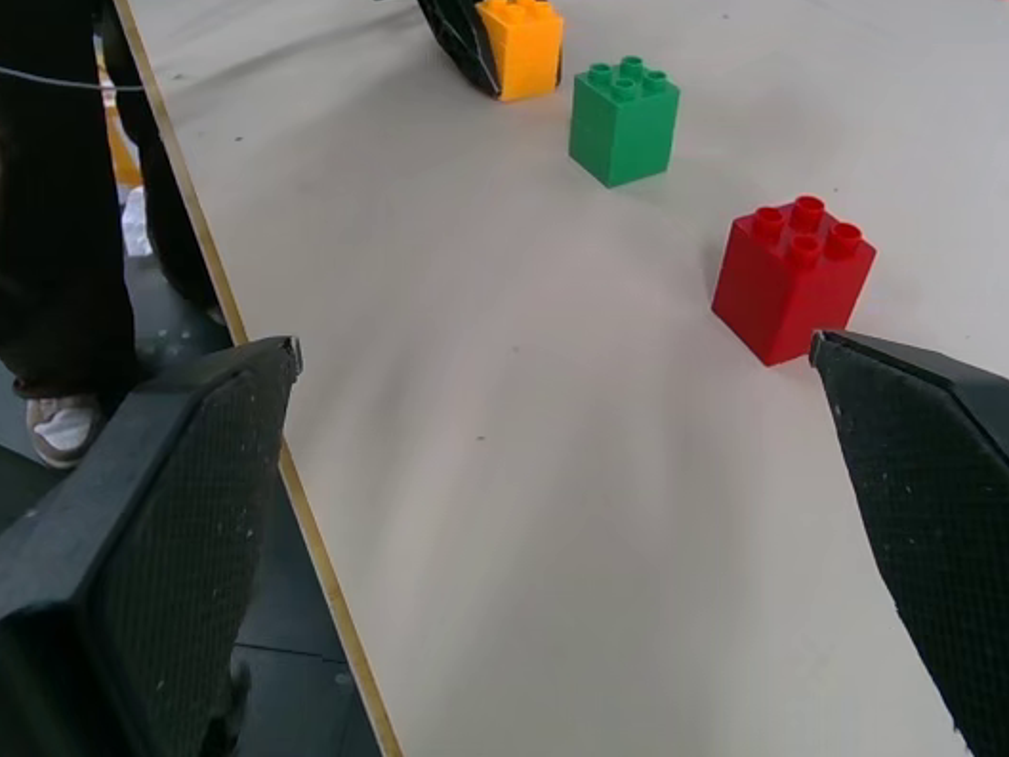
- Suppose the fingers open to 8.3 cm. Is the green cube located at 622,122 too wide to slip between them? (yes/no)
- No
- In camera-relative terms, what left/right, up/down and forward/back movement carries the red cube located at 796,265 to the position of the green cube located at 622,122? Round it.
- 4 cm to the left, 6 cm up, 8 cm forward
